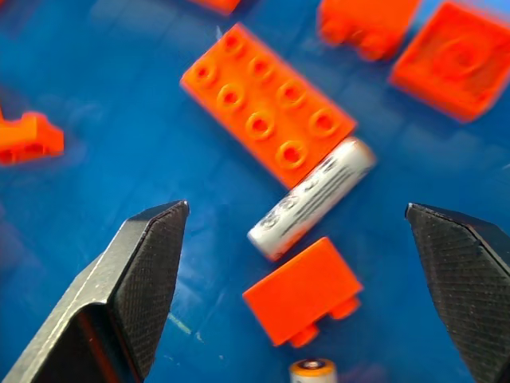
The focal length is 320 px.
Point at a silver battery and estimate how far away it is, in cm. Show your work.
Location: (311, 198)
Opposite edges: (259, 250), (366, 146)
Size in the image = sqrt((366 - 259)^2 + (250 - 146)^2) = 149 px
Real size: about 5.3 cm
Distance = focal length * real size / size in the image = 320 * 5.3 / 149 = 11.4 cm
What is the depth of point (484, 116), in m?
0.121
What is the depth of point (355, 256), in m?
0.119
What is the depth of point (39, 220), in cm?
14.3
